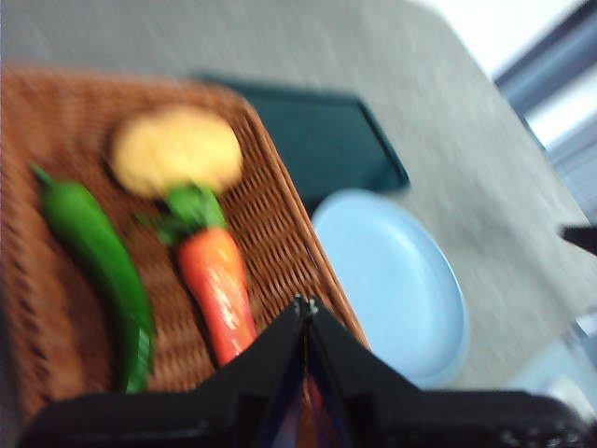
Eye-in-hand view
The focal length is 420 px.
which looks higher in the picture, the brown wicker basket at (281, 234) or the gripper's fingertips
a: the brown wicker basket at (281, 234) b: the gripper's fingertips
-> a: the brown wicker basket at (281, 234)
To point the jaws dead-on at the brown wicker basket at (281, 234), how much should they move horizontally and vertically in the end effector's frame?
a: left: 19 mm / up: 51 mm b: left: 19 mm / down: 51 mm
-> b: left: 19 mm / down: 51 mm
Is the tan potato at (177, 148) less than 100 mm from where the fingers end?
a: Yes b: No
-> b: No
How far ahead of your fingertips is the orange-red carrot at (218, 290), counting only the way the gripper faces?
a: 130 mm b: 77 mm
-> a: 130 mm
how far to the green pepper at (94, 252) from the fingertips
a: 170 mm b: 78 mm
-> a: 170 mm
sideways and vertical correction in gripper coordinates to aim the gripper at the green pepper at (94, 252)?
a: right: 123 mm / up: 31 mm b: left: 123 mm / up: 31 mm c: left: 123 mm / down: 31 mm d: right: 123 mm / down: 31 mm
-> c: left: 123 mm / down: 31 mm
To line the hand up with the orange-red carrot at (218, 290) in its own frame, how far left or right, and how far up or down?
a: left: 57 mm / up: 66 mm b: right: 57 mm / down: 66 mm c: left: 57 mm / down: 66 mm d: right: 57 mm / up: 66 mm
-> c: left: 57 mm / down: 66 mm
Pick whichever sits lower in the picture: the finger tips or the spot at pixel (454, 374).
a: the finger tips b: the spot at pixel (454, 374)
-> b: the spot at pixel (454, 374)
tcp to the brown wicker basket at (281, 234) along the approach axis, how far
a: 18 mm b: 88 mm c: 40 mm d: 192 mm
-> d: 192 mm
